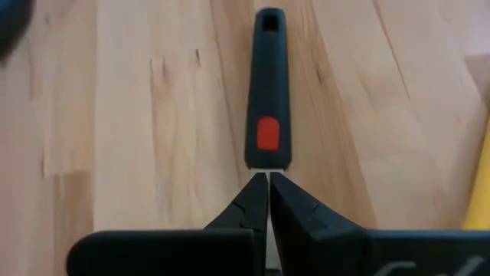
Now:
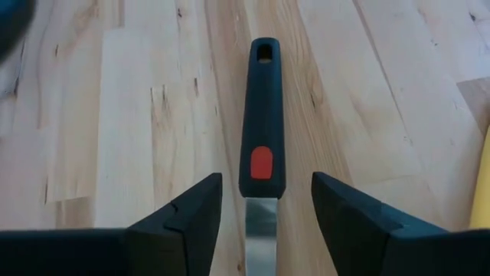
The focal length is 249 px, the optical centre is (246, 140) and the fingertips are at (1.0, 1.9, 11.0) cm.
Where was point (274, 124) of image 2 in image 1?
[280, 95]
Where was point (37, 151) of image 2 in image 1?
[32, 122]
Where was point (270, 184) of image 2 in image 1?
[277, 155]
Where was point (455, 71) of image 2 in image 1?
[463, 47]
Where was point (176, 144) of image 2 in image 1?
[177, 116]
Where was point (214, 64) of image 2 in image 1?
[217, 34]
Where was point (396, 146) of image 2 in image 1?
[402, 122]
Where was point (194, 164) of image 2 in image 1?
[197, 135]
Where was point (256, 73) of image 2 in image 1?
[261, 44]
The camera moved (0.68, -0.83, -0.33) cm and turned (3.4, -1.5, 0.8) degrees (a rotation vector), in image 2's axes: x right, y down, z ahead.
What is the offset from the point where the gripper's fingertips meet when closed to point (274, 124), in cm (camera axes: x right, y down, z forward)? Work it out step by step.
Match in image 1: (280, 95)
Lens distortion: small
With the camera's turn undone = (280, 95) rotated by (-3.4, 1.5, -0.8) degrees = (286, 109)
Disparity in y = 109 - 124 = -15 px
Pixels from centre = 109 - 140 = -31 px
Depth = (focal length × move down - pixels from centre × move ahead) / disparity = (249 × (-0.83) - (-31) × (-0.33)) / (-15) = (-206.67 - 10.23) / (-15) = -216.9 / (-15) = 14.5 cm
Right of the camera = (x - centre x) × depth / focal length = (274 - 246) × 14.5 / 249 = 1.6 cm
Down from the camera = (y - centre y) × depth / focal length = (124 - 140) × 14.5 / 249 = -0.9 cm
From the fingertips = (right, down, depth) - fingertips = (1.6, -0.9, 14.5) - (1.0, 1.9, 11.0) = (0.6, -2.8, 3.5) cm
Would the fingertips close on that exact spot? no
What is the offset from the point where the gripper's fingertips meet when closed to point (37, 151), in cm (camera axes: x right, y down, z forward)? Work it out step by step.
Match in image 1: (32, 122)
Lens distortion: small
With the camera's turn undone = (32, 122) rotated by (-3.4, 1.5, -0.8) degrees = (43, 140)
Disparity in y = 140 - 151 = -11 px
Pixels from centre = 140 - 140 = 0 px
Depth = (focal length × move down - pixels from centre × move ahead) / disparity = (249 × (-0.83) - 0 × (-0.33)) / (-11) = (-206.67 - 0) / (-11) = -206.67 / (-11) = 18.8 cm
Right of the camera ≈ -16.0 cm
Down from the camera ≈ 0.8 cm
From the fingertips = (right, down, depth) - fingertips = (-16.0, 0.8, 18.8) - (1.0, 1.9, 11.0) = (-17.0, -1.1, 7.8) cm
Would the fingertips close on that exact spot? no
